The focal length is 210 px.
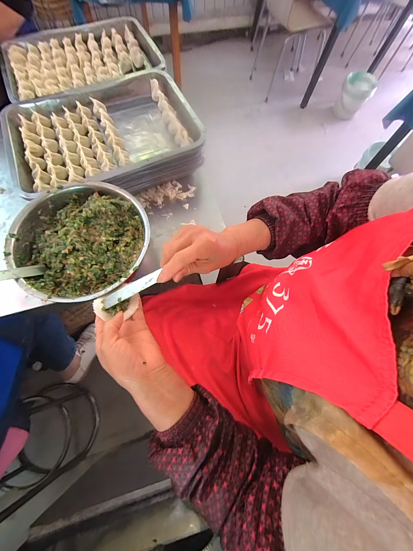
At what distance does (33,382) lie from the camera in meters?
0.926

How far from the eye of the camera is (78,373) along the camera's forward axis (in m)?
0.785

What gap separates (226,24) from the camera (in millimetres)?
1761

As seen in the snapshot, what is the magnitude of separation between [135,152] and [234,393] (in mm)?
564

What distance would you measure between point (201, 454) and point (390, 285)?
23.5cm

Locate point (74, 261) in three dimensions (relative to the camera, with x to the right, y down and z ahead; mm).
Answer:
(-218, -22, 340)

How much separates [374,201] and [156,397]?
36.6cm

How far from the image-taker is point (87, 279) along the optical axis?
34.9 centimetres

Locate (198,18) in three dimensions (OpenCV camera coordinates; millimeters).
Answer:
(-71, -2076, 1804)

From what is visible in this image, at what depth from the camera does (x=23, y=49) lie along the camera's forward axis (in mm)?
560

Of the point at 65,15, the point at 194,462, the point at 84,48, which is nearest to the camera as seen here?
the point at 194,462

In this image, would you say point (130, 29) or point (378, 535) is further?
point (130, 29)

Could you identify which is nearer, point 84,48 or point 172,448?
point 172,448

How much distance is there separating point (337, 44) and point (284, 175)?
0.922 metres

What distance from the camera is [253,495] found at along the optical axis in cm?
20.6

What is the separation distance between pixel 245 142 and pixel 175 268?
6.232 ft

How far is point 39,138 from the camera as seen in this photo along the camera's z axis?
18.08 inches

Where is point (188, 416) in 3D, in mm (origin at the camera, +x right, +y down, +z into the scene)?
(-22, 168, 242)

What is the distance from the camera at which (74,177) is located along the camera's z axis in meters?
0.415

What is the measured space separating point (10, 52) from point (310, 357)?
0.955 metres

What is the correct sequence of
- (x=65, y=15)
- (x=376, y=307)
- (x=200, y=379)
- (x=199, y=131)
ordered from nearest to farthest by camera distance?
(x=376, y=307), (x=200, y=379), (x=199, y=131), (x=65, y=15)

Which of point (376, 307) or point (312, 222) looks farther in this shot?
point (312, 222)

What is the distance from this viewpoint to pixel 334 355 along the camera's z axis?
18.1 centimetres
